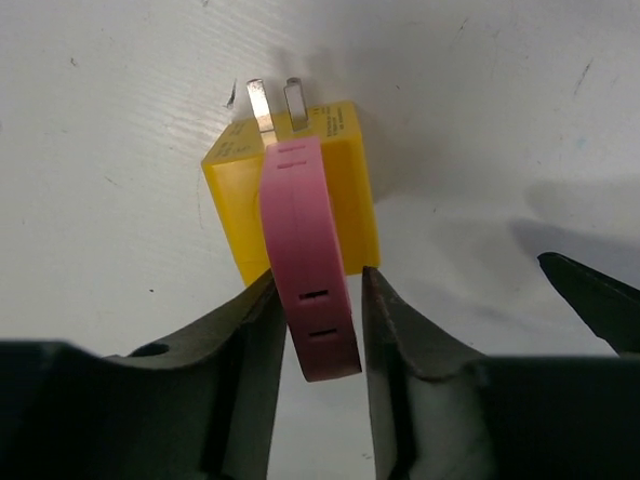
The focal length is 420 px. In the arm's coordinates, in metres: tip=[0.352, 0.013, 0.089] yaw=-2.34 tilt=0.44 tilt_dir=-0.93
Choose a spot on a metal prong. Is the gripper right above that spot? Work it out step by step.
Metal prong: pixel (255, 88)
Going straight down, the gripper lands at: (325, 273)
Error right in the picture ≈ -0.027 m
Error up in the picture ≈ 0.055 m
Picture right, in the arm's axes = (cos(yaw), sin(yaw)) = (cos(-2.34), sin(-2.34)) = (-0.696, -0.718)
Picture up, in the arm's axes = (-sin(yaw), cos(yaw)) = (0.718, -0.696)
Move = error right × picture right + error up × picture up = -0.027 × (-0.696, -0.718) + 0.055 × (0.718, -0.696) = (0.058, -0.019) m
New position = tip + move = (0.352, 0.013) + (0.058, -0.019) = (0.410, -0.006) m
Length of the move = √(0.058² + (-0.019)²) = 0.061 m
Lined up (within 0.02 m)? 0.061 ≥ 0.02, so no
